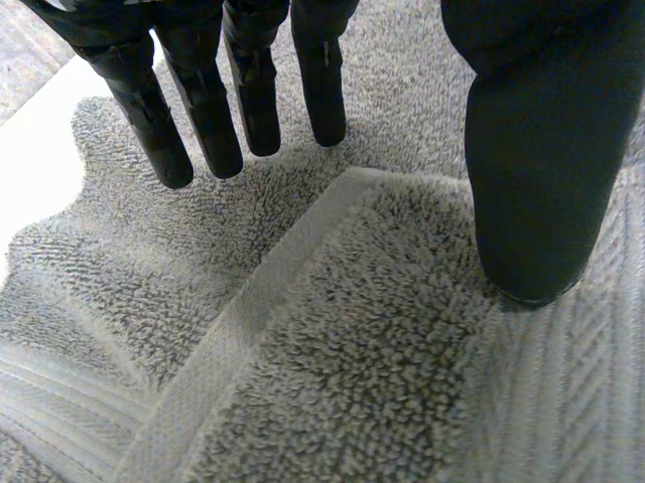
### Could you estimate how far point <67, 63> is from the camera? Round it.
It's about 22 in away.

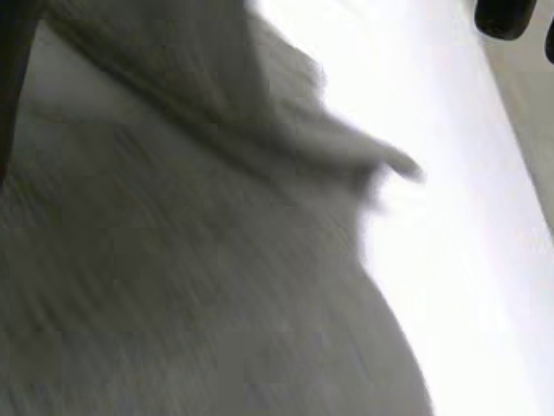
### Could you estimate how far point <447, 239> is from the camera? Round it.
It's about 18 in away.

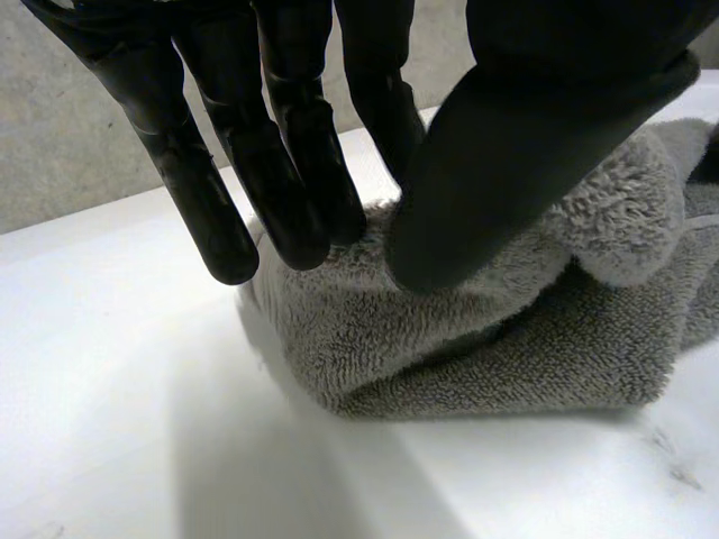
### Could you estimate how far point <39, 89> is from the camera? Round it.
It's about 22 in away.

